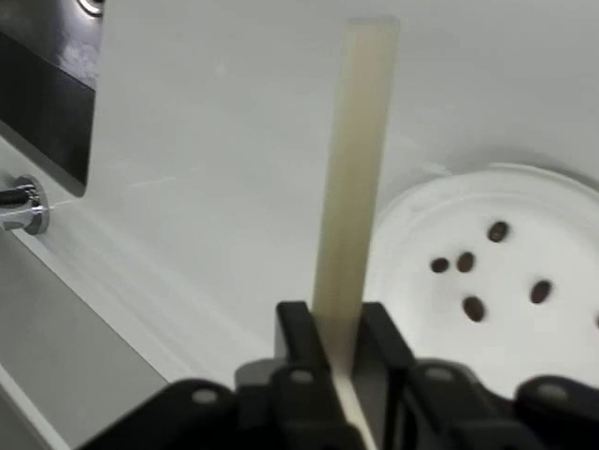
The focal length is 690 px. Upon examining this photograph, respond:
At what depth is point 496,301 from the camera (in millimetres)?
316

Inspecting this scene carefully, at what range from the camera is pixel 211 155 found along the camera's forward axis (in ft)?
1.402

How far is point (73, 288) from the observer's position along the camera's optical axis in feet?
1.930

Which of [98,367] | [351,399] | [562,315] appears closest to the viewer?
[351,399]

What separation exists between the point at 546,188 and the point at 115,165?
322 millimetres

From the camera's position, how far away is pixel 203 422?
0.360ft

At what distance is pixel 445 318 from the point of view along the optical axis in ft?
1.098

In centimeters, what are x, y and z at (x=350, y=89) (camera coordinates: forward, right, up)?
(15.2, 1.1, 2.9)

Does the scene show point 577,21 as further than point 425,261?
No

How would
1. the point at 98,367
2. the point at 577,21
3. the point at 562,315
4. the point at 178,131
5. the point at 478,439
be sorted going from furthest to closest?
the point at 98,367
the point at 178,131
the point at 562,315
the point at 577,21
the point at 478,439

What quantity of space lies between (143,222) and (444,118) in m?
0.252

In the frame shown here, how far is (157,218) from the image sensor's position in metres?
0.480

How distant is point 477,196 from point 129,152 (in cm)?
27.2

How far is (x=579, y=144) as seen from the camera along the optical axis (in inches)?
11.15

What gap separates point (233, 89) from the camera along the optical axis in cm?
40.3

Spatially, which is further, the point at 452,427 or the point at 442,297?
the point at 442,297

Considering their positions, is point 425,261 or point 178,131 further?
point 178,131

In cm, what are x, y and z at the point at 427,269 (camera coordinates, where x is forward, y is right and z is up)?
(33.3, 5.9, -2.2)

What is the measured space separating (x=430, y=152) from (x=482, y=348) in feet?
0.304

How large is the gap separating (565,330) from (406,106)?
120mm

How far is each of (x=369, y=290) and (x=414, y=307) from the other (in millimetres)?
24

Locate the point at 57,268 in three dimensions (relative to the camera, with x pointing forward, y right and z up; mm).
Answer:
(603, -221, -39)

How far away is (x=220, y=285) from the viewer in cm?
44.7
